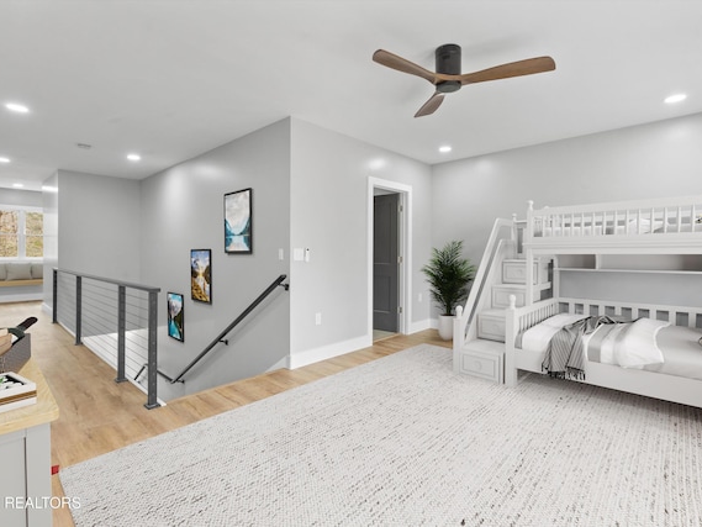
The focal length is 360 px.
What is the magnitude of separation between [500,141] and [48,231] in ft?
25.1

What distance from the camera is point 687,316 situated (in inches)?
140

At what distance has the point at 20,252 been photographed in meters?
8.31

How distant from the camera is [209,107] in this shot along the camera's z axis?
3527 millimetres

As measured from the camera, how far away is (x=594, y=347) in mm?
2753

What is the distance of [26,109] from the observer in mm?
3581

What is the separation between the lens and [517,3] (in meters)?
2.02

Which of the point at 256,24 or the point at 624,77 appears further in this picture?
the point at 624,77

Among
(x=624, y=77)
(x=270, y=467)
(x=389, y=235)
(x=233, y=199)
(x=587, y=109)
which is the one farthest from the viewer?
(x=389, y=235)

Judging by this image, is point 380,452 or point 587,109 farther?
point 587,109

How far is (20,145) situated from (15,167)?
165 centimetres

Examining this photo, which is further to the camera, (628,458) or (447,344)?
(447,344)

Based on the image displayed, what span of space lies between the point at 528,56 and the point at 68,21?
117 inches

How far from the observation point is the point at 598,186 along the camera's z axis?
4.10m

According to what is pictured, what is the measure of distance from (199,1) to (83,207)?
5.61m

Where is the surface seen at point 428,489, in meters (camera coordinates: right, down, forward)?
(0.40, 1.16, 1.85)

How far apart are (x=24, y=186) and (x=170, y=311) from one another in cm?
490

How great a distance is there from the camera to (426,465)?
204cm

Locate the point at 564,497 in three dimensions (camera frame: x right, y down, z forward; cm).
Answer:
(106, 116, 177)

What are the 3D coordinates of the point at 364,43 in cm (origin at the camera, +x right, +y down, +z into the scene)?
(9, -146, 241)

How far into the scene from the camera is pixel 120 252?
675 cm

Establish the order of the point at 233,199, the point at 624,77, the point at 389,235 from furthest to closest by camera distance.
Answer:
the point at 389,235 → the point at 233,199 → the point at 624,77

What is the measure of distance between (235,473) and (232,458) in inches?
6.1
